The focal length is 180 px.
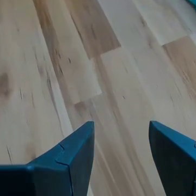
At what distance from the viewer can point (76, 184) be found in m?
0.067

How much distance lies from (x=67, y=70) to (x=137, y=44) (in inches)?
3.63

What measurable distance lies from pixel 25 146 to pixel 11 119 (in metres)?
0.036

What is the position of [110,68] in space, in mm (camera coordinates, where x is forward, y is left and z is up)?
(209, -16, 35)

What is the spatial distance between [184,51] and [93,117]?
0.133 m

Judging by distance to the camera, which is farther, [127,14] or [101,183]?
[127,14]

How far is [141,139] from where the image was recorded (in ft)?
0.577

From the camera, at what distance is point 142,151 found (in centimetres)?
17.2

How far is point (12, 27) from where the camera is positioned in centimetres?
25.4

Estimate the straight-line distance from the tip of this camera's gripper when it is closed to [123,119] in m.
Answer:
0.078

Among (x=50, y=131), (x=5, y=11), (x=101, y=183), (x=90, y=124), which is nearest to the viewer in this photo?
(x=90, y=124)

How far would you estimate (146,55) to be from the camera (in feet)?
0.687

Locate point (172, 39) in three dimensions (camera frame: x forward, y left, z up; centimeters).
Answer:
(21.3, -9.3, 7.2)

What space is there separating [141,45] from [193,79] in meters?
0.072

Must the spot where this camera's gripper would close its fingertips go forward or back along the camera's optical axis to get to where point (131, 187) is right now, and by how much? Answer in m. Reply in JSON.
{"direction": "forward", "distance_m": 0.054}

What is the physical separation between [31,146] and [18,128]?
1.02 inches

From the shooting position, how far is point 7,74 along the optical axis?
0.226m

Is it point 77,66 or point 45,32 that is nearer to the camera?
point 77,66

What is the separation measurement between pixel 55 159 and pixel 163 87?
16.0cm

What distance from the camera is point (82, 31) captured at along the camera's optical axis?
235 mm

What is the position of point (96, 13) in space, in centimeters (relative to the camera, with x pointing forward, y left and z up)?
(24.3, 0.2, 11.6)

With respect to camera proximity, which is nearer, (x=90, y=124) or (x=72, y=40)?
(x=90, y=124)

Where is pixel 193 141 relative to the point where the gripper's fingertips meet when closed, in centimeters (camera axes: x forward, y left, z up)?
(-3.3, -2.5, 0.0)

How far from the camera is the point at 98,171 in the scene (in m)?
0.171

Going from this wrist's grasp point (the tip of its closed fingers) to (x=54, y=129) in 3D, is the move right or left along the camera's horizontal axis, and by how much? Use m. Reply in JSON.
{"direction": "left", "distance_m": 0.063}

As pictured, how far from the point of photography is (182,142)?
0.243 feet

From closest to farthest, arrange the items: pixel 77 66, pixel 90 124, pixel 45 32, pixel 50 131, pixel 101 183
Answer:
pixel 90 124 → pixel 101 183 → pixel 50 131 → pixel 77 66 → pixel 45 32
